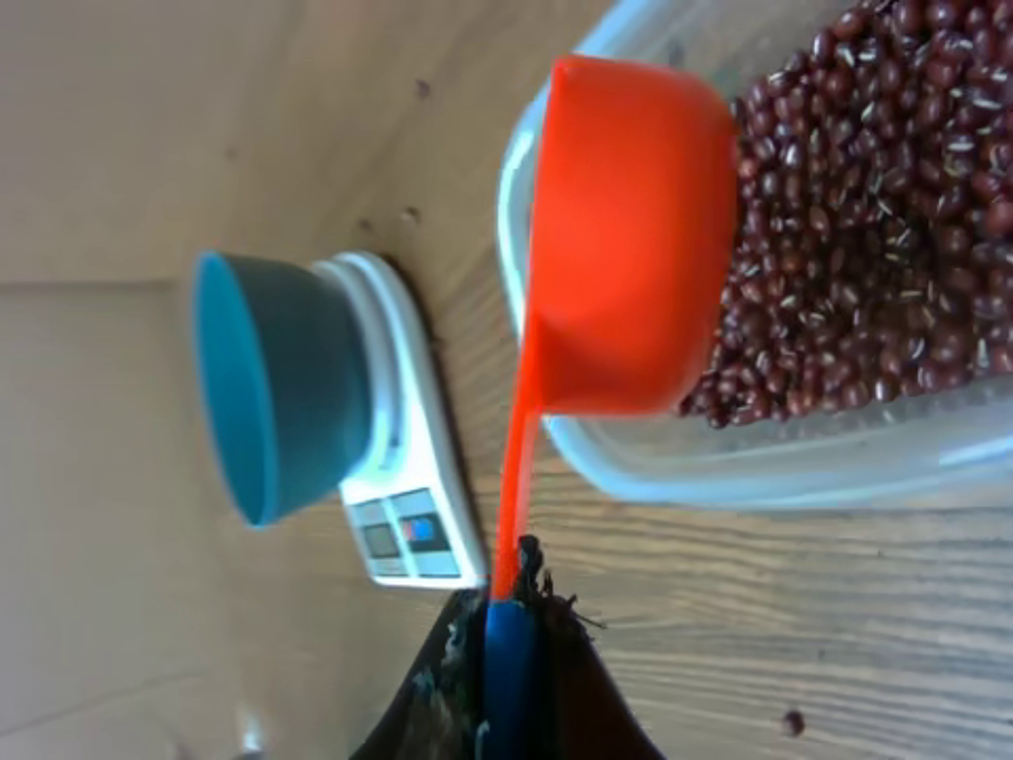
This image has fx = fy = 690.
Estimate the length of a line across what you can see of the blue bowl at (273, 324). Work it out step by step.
Real size ≈ 13.9 cm
Edges: (264, 260), (305, 506)
Size in pixels = √((305 − 264)² + (506 − 260)²) = 249 px
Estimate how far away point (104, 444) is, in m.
1.015
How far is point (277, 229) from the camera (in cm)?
62.7
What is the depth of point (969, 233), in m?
0.143
